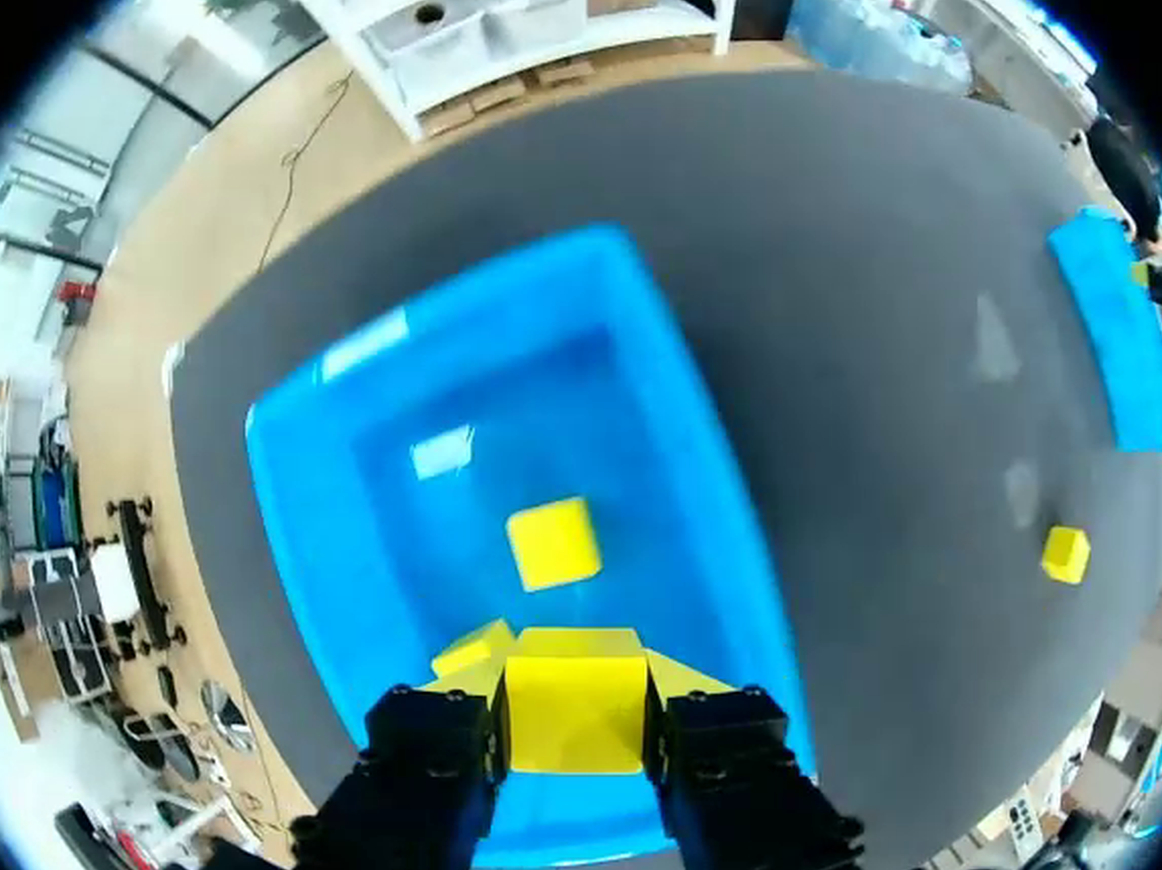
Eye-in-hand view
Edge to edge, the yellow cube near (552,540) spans 3cm.
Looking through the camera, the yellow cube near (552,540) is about 17cm away.
